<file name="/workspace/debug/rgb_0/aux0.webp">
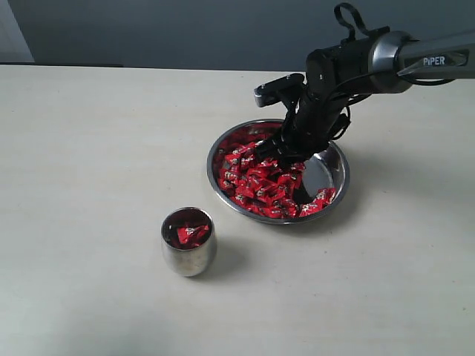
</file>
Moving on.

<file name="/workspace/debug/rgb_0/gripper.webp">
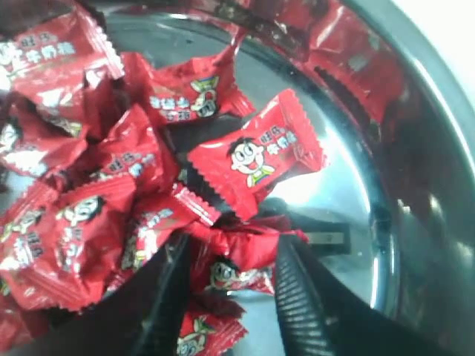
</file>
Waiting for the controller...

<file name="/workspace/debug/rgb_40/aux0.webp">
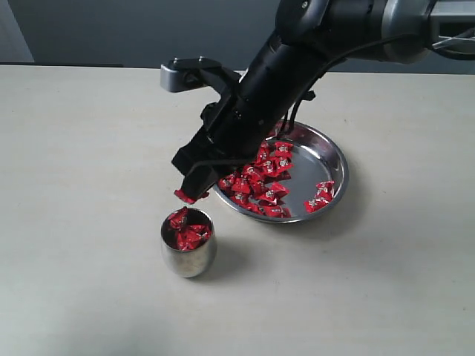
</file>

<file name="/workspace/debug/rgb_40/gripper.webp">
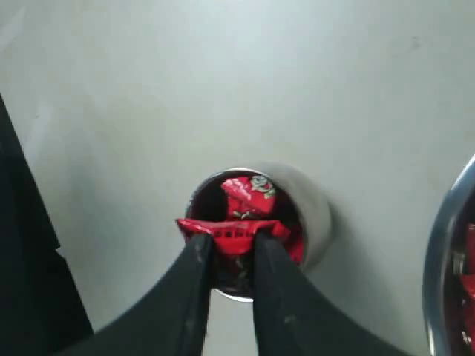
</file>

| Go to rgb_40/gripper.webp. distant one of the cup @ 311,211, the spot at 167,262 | the spot at 167,262 |
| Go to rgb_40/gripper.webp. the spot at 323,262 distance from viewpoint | 24.1 cm |
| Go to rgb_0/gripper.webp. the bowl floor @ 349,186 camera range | 13.8 cm |
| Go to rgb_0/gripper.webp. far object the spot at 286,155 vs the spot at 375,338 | the spot at 286,155 |
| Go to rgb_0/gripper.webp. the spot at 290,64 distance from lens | 13.2 cm |
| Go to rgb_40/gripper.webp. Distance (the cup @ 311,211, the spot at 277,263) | 9.2 cm |
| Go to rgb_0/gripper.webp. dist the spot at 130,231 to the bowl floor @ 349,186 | 8.0 cm |
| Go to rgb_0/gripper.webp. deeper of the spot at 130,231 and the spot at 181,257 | the spot at 130,231 |
